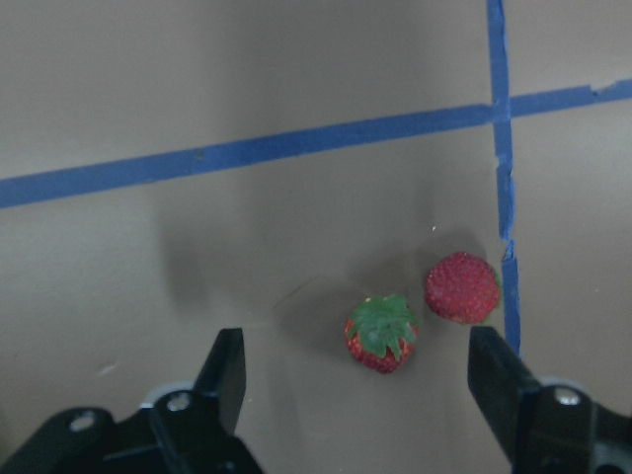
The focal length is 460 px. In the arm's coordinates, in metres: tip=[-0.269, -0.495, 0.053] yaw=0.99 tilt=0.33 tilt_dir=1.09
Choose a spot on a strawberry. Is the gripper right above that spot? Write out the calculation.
Strawberry: at (380, 330)
Where the gripper would land: (318, 306)
Error right in the picture ≈ 0.018 m
Error up in the picture ≈ -0.004 m
Picture right, in the arm's axes = (cos(yaw), sin(yaw)) = (cos(0.99), sin(0.99)) = (0.549, 0.836)
Picture up, in the arm's axes = (-sin(yaw), cos(yaw)) = (-0.836, 0.549)
Move = error right × picture right + error up × picture up = 0.018 × (0.549, 0.836) + (-0.004) × (-0.836, 0.549) = (0.013, 0.013) m
Target = tip + move = (-0.269, -0.495) + (0.013, 0.013) = (-0.256, -0.482) m
Length of the move = √(0.013² + 0.013²) = 0.018 m
Lined up (within 0.02 m)? 0.018 < 0.02, so yes
